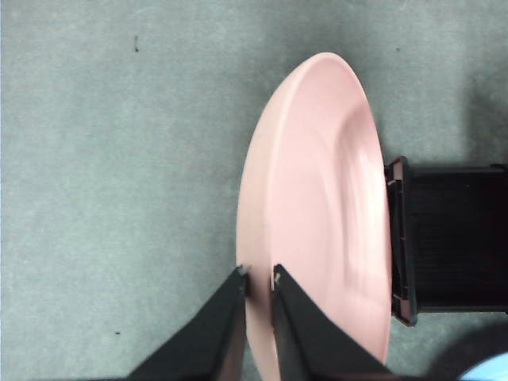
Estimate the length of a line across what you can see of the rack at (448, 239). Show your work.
Physical span ≈ 11.1 cm
Edges: (446, 168), (446, 312)
Span in the image = 312 − 168 = 144 px
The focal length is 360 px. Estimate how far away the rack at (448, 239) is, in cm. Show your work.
Distance = focal length × physical span / span in the image = 360 × 11.1 / 144 = 27.8 cm
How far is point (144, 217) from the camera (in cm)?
31.1
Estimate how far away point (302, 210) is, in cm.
18.2
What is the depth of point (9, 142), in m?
0.323
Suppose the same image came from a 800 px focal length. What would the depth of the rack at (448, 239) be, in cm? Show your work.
Distance = focal length × physical span / span in the image = 800 × 11.1 / 144 = 61.7 cm
